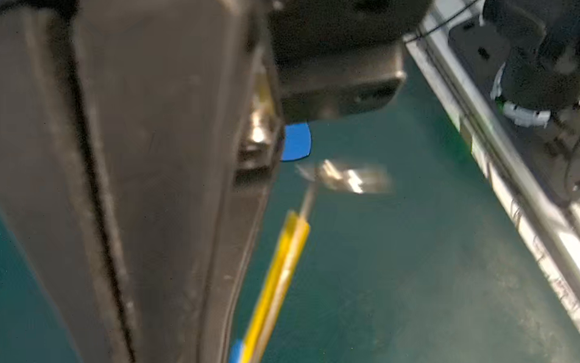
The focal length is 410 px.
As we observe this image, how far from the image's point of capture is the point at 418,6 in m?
0.082

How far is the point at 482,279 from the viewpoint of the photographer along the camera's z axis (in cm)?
38.8

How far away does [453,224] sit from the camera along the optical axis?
1.356 ft

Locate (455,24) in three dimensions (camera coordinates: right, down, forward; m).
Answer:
(0.160, -0.144, 0.502)

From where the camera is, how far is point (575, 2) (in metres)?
0.330

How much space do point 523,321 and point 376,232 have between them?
129 millimetres

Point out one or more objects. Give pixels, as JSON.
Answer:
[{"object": "keyring", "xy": [276, 298]}]

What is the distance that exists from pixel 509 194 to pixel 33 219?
0.424 meters

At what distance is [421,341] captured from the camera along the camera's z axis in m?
0.370

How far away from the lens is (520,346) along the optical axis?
0.360 m

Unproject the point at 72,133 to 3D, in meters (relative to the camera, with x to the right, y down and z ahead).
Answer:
(-0.032, -0.007, 0.057)

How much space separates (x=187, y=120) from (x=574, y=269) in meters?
0.409

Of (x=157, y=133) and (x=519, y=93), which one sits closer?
(x=157, y=133)

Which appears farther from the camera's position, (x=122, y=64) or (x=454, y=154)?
(x=454, y=154)

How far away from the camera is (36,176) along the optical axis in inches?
2.23

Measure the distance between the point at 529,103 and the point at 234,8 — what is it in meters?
0.416

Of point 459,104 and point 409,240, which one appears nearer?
point 409,240

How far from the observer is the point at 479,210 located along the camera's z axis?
416mm
